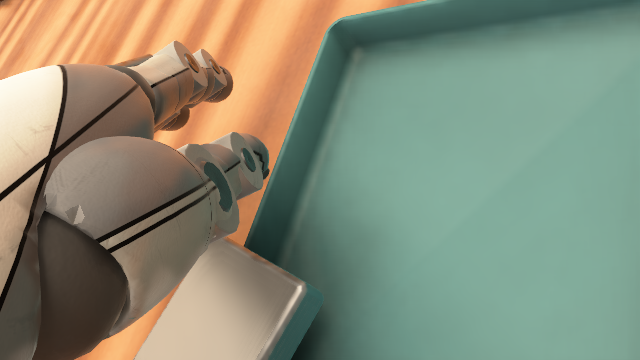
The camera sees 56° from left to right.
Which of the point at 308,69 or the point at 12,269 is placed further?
the point at 308,69

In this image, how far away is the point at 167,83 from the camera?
154 millimetres

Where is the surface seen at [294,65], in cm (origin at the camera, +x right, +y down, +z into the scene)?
(-1.2, -5.6, 29.3)

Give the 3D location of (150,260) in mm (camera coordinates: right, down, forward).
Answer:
(-25, 12, 90)

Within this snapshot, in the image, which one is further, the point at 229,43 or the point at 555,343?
the point at 229,43

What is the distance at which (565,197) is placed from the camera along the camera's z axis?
0.18 m

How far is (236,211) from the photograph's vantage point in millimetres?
140

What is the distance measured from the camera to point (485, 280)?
180mm

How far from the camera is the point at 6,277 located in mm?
69

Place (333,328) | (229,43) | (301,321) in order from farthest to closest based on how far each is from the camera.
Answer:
1. (229,43)
2. (333,328)
3. (301,321)

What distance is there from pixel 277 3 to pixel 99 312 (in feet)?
0.89

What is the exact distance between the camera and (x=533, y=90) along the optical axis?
0.20 meters

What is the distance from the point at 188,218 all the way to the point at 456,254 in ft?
0.37

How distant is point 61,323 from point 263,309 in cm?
10.5

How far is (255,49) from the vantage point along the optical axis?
31.9cm

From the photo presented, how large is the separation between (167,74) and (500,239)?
0.11 metres

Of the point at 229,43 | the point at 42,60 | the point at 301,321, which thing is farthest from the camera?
the point at 42,60

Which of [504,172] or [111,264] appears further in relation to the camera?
[504,172]

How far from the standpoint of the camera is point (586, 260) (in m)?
0.17

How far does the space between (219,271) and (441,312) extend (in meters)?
0.07

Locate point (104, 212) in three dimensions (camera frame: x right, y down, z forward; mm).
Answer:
(-30, 5, 84)

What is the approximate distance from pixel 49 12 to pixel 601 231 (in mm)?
522

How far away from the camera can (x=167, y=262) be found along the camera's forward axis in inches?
3.71
